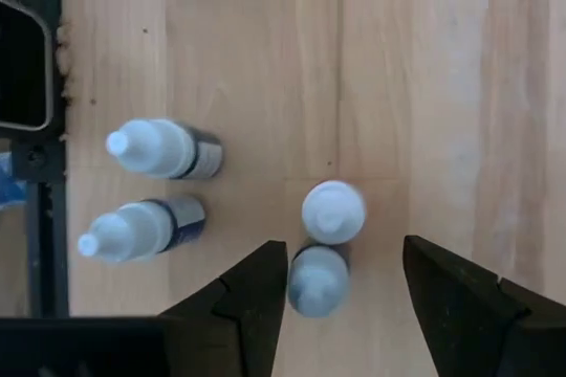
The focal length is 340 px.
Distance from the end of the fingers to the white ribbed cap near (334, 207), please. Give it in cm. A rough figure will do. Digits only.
3
